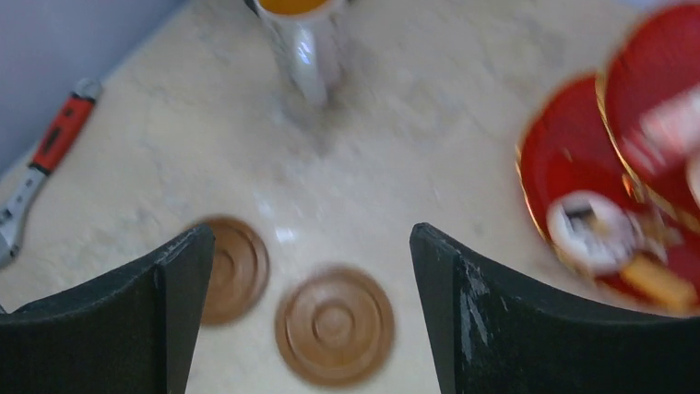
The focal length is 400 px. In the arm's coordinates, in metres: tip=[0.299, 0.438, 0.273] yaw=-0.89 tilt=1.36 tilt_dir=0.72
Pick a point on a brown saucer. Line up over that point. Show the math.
Brown saucer: at (334, 316)
Where the gripper would land: (352, 323)
Offset right in the picture ≈ -0.017 m
Offset up in the picture ≈ 0.007 m
Picture right, in the arm's axes = (cos(yaw), sin(yaw)) = (cos(-0.89), sin(-0.89)) = (0.629, -0.777)
Picture up, in the arm's axes = (-sin(yaw), cos(yaw)) = (0.777, 0.629)
Move = offset right × picture right + offset up × picture up = -0.017 × (0.629, -0.777) + 0.007 × (0.777, 0.629) = (-0.005, 0.018) m
Target = tip + move = (0.299, 0.438) + (-0.005, 0.018) = (0.294, 0.456) m
Distance to move = √((-0.005)² + 0.018²) = 0.019 m
Lined up before moving (within 0.02 m)? 0.019 < 0.02, so yes
